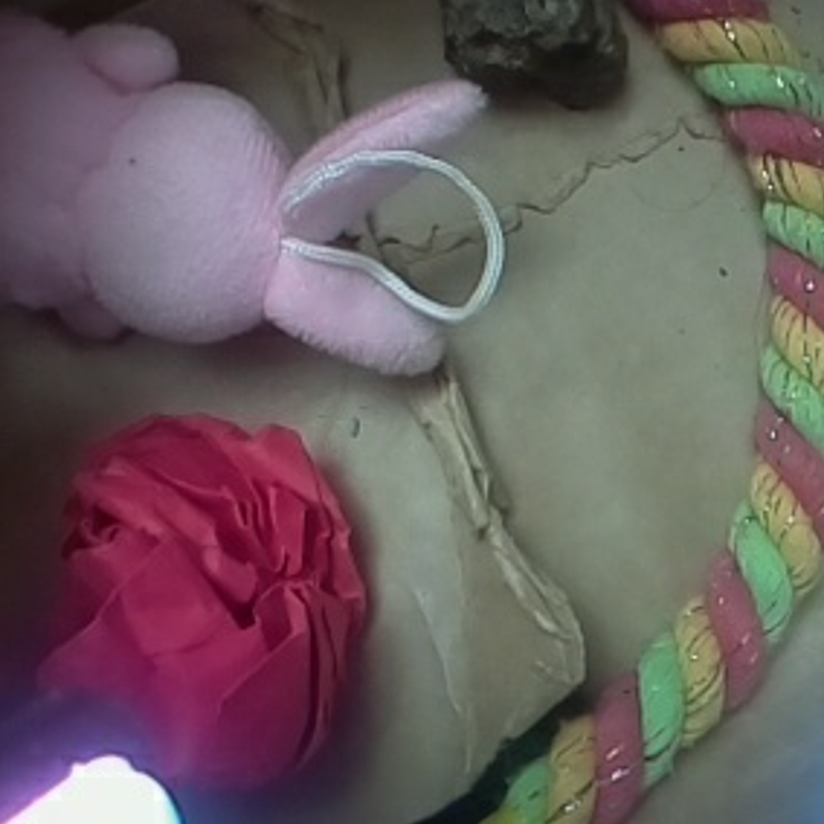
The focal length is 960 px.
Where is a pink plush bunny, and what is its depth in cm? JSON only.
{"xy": [114, 195], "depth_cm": 13.9}
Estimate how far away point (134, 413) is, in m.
0.180
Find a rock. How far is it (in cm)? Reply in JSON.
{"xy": [529, 7], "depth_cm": 15.8}
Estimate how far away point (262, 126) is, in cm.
14.5
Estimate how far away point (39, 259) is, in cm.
14.6
